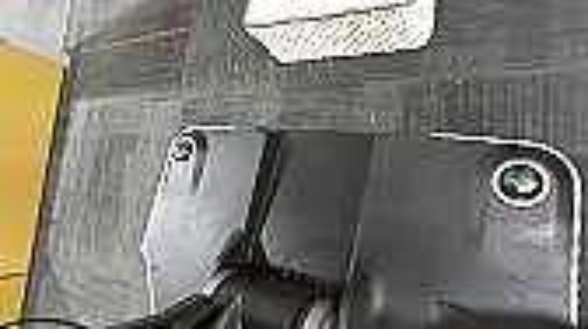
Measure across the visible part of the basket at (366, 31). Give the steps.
True span ≈ 40.5 cm
Edge pixels: (246, 31), (432, 31)
Apparent span = 432 - 246 = 186 px
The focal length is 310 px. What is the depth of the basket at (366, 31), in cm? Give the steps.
Depth = focal length × true span / apparent span = 310 × 40.5 / 186 = 67.5 cm
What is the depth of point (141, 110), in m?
1.112
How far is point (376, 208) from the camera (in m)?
0.409
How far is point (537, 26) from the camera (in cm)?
59.0
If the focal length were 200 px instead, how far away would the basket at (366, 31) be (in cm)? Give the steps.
Depth = focal length × true span / apparent span = 200 × 40.5 / 186 = 43.5 cm
